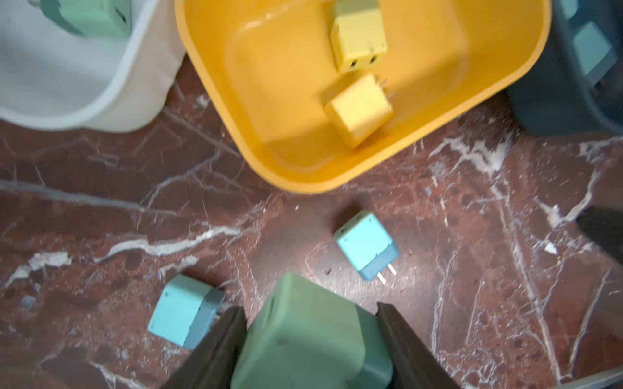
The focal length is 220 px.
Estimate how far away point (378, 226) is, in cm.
19.1
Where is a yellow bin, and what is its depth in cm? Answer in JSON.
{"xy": [464, 46], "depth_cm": 21.4}
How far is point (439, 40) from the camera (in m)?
0.214
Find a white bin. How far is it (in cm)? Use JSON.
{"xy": [74, 81], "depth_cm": 18.2}
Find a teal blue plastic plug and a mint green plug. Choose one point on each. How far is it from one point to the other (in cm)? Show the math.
Teal blue plastic plug: pixel (364, 241), depth ≈ 19.0 cm
Mint green plug: pixel (102, 18), depth ≈ 16.0 cm
Difference in the image plane ≈ 25.6 cm
Depth difference = 19.0 − 16.0 = 3.0 cm
Straight-line distance = √(difference in the image plane² + depth difference²) = √(25.6² + 3.0²) = 25.8 cm
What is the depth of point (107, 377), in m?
0.195
